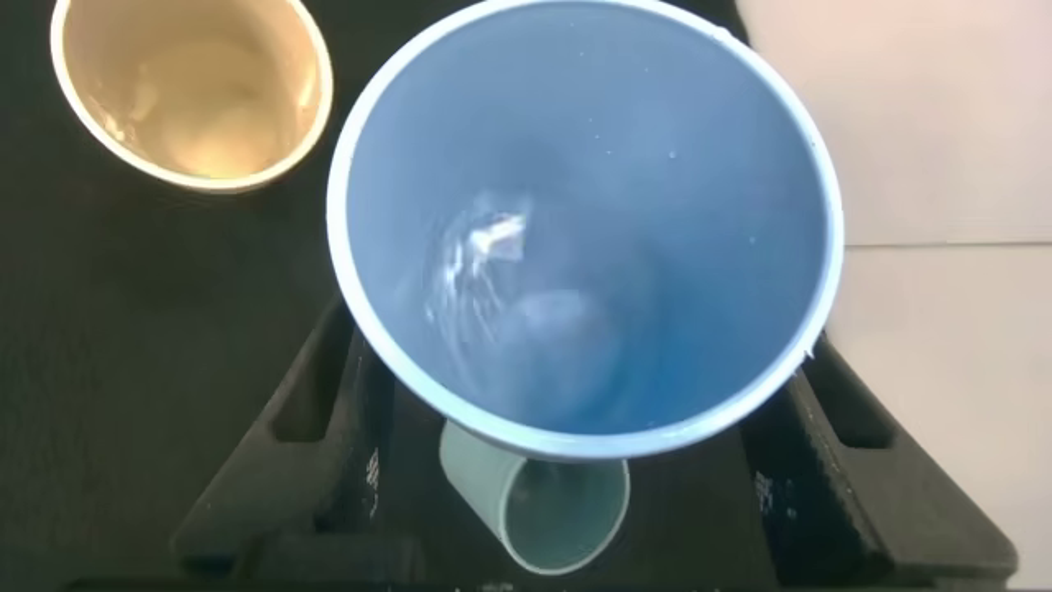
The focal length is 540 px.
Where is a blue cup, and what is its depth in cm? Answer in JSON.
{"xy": [585, 216], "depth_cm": 13.2}
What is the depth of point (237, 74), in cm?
23.7
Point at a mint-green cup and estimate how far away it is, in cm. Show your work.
Pixel: (549, 507)
Edges: (456, 489), (618, 525)
Span in pixels = √((618 − 456)² + (525 − 489)²) = 166 px
Real span ≈ 8.6 cm
Distance = focal length × real span / span in pixels = 540 × 8.6 / 166 = 28.0 cm
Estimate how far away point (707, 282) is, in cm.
11.3
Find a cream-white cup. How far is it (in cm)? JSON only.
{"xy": [194, 76], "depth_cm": 23.2}
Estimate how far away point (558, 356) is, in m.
0.137
